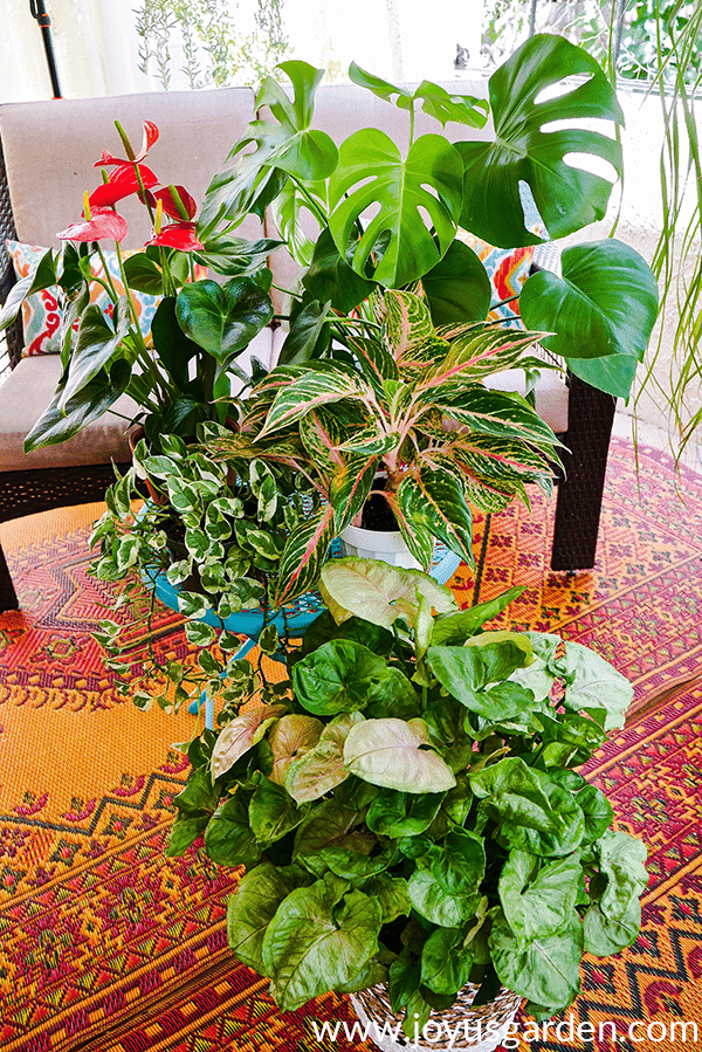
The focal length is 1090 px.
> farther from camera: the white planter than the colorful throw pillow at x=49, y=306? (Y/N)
N
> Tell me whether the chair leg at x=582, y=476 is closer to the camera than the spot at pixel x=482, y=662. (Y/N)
N
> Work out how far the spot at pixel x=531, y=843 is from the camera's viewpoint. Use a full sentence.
The spot at pixel x=531, y=843 sits 1.31 meters from the camera.
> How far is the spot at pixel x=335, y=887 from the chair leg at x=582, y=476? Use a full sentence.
As the crow flies, the spot at pixel x=335, y=887 to the chair leg at x=582, y=476 is 1.36 meters.
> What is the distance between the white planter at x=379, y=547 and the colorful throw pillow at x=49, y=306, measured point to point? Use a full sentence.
distance from the white planter at x=379, y=547 to the colorful throw pillow at x=49, y=306 is roughly 1.30 meters
